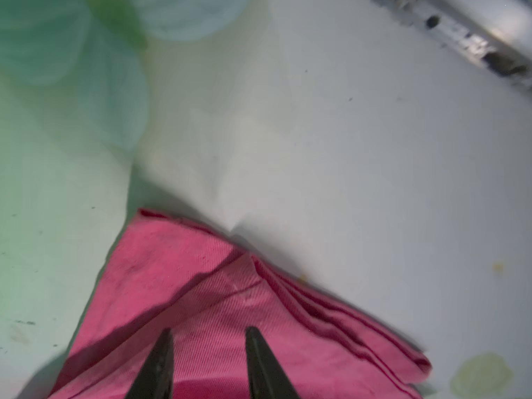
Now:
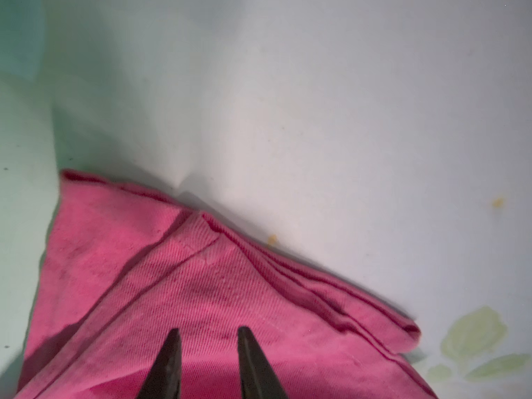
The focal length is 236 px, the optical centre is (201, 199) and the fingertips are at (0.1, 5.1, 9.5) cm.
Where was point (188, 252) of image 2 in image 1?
[234, 287]
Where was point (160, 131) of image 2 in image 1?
[220, 189]
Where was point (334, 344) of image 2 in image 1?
[352, 370]
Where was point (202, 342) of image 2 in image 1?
[236, 364]
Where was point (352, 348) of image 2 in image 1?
[369, 378]
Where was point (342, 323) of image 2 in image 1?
[360, 352]
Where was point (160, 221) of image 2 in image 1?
[210, 252]
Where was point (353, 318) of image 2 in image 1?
[369, 348]
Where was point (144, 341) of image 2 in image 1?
[185, 360]
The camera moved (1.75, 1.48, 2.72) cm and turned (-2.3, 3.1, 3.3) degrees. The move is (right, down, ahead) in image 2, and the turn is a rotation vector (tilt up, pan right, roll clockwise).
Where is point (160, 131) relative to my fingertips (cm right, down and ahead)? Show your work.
Same point in image 1: (220, 189)
Lens distortion: small, but non-square pixels can throw off triangulation
Depth ≈ 9.5 cm
Right of the camera ≈ -1.7 cm
Down from the camera ≈ -2.5 cm
Offset = (right, down, depth) - fingertips = (-1.7, -2.5, 9.5) - (0.1, 5.1, 9.5) = (-1.8, -7.6, 0.0) cm
Would the fingertips close on that exact spot? no
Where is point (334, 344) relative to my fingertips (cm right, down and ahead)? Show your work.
Same point in image 1: (352, 370)
Lens distortion: small
With the camera's turn undone = (352, 370) rotated by (2.3, -3.1, -3.3) degrees = (340, 343)
Disparity in x = 340 - 334 = 6 px, too small to triangulate
Depth ≈ 14.0 cm
Right of the camera ≈ 7.9 cm
Down from the camera ≈ 8.0 cm
Offset = (right, down, depth) - fingertips = (7.9, 8.0, 14.0) - (0.1, 5.1, 9.5) = (7.8, 2.9, 4.5) cm
Would the fingertips close on that exact spot? no
